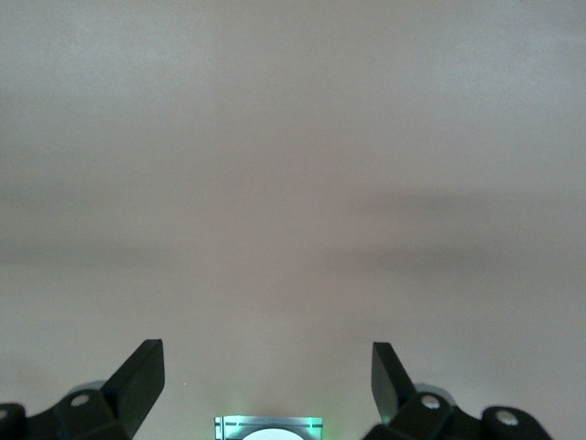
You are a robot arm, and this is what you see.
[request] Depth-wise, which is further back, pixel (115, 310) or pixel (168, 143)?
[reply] I think pixel (115, 310).
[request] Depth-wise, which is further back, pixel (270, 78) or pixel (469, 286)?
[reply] I think pixel (469, 286).
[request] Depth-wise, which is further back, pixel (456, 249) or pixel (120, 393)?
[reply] I think pixel (456, 249).
